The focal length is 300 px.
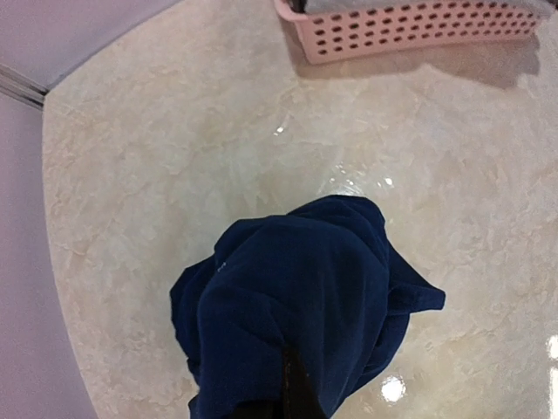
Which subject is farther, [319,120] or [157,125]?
[157,125]

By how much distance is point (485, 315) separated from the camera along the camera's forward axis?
209mm

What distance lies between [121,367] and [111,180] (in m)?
0.223

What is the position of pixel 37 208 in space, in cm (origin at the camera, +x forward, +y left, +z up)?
(34.9, 36.2, -0.4)

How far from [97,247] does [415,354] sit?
0.357m

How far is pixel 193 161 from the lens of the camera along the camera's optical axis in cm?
29.0

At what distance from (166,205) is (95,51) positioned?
301mm

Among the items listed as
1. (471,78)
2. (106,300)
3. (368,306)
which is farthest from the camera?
(106,300)

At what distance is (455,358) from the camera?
0.210 m

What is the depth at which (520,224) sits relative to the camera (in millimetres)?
211

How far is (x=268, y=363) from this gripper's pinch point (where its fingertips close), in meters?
0.016

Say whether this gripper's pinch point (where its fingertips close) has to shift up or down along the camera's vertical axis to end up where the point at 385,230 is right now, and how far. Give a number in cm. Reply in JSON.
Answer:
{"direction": "up", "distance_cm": 3.2}

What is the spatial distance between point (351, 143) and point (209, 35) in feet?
0.705

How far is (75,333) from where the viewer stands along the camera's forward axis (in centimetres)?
30.4

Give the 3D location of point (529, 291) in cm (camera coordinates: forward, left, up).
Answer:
(20.0, -23.7, -8.1)

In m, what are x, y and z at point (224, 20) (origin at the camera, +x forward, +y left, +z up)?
(0.307, 0.063, 0.223)

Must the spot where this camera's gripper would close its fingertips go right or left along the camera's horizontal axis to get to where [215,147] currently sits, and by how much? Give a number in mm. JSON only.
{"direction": "left", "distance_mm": 61}

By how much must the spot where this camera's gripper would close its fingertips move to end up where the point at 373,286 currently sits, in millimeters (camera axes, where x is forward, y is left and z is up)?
(92, -64, -1)

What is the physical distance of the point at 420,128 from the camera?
24.4 centimetres

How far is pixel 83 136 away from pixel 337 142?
32.9 cm

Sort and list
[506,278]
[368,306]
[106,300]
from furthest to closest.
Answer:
[106,300], [506,278], [368,306]

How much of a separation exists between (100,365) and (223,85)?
1.201ft

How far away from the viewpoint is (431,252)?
229 mm

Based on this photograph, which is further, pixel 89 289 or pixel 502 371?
pixel 89 289

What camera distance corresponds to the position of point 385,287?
0.668 feet

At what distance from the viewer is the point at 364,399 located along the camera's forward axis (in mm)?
224
